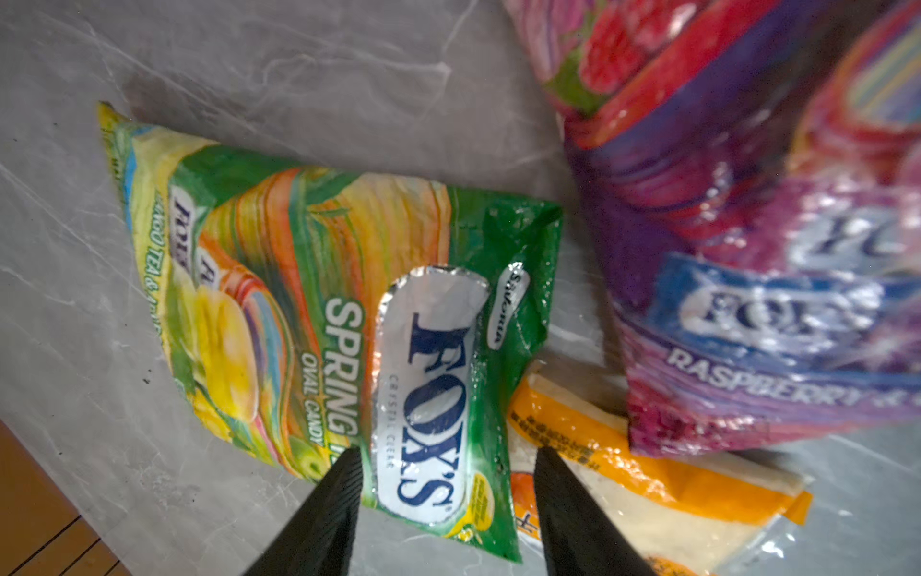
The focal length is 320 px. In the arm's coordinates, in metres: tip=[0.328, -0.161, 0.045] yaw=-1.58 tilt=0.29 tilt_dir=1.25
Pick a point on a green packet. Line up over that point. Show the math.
Green packet: pixel (350, 298)
Going straight down, the gripper lands at: (453, 445)
Offset right in the image ≈ -0.027 m
Offset up in the image ≈ 0.047 m
Image right, in the arm's axes = (cos(yaw), sin(yaw)) = (cos(-1.58), sin(-1.58)) = (-0.009, -1.000)
Image up, in the arm's axes = (-sin(yaw), cos(yaw)) = (1.000, -0.009)
Move = offset right · image right + offset up · image up = -0.027 · (-0.009, -1.000) + 0.047 · (1.000, -0.009) = (0.047, 0.027) m
New position = tip + move = (0.328, -0.161) + (0.047, 0.027) = (0.375, -0.134) m
Distance to move = √(0.047² + 0.027²) = 0.054 m
Lined up before the move (within 0.02 m)? 0.054 ≥ 0.02, so no
